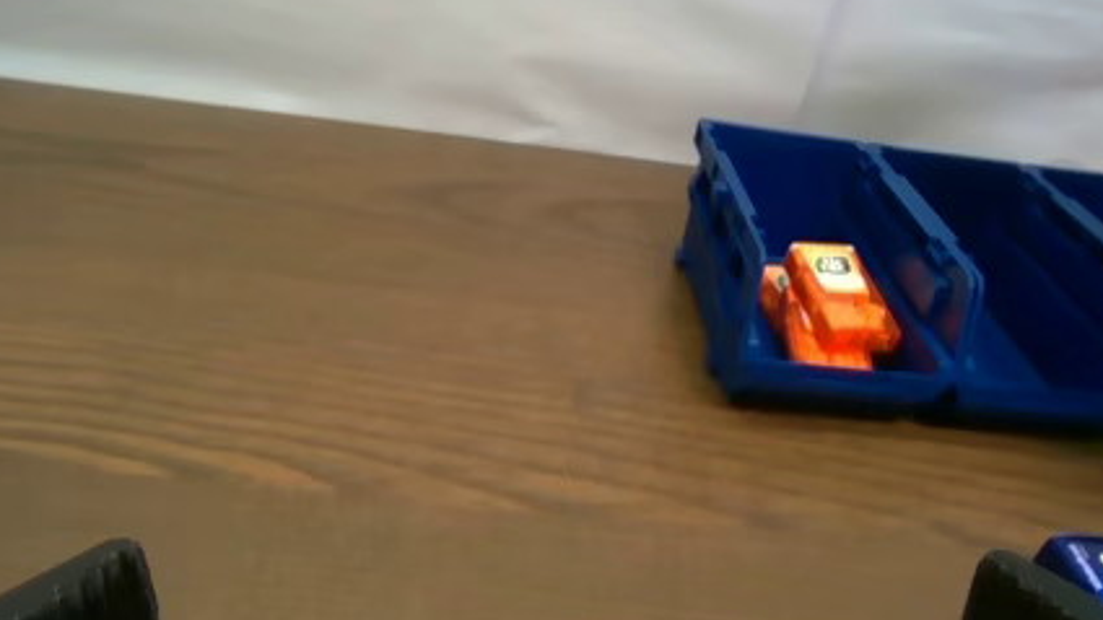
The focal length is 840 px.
> Can u tell how long the orange box at x=834, y=289 is
A rough figure will do.
about 2 inches
> From this vantage point, how far off is the blue tray? A rough figure will do.
about 16 inches
